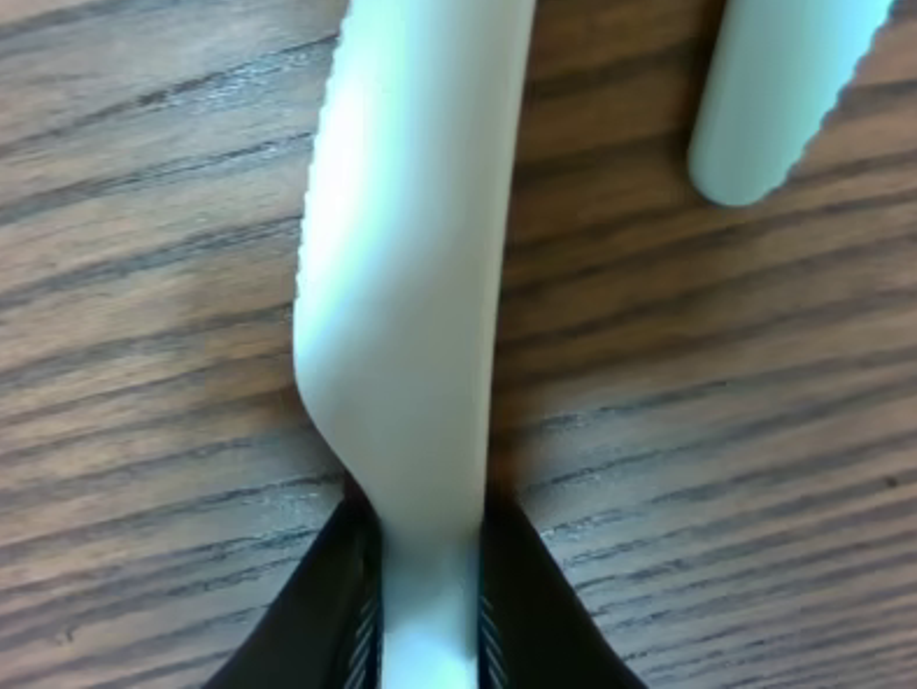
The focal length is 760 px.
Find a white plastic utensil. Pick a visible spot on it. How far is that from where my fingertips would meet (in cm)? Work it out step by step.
Where the fingertips would meet: at (419, 544), depth ≈ 9.5 cm
White plastic utensil: at (415, 143), depth ≈ 7.7 cm
Forward = object depth − fingertip depth = 7.7 − 9.5 = -1.8 cm
Right of the fingertips ≈ 0.0 cm
Down from the fingertips ≈ -4.7 cm
Distance = √(forward² + right² + down²) = √((-1.8)² + 0.0² + (-4.7)²) = 5.0 cm
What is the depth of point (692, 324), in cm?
8.6
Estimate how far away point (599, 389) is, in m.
0.089
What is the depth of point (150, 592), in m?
0.100
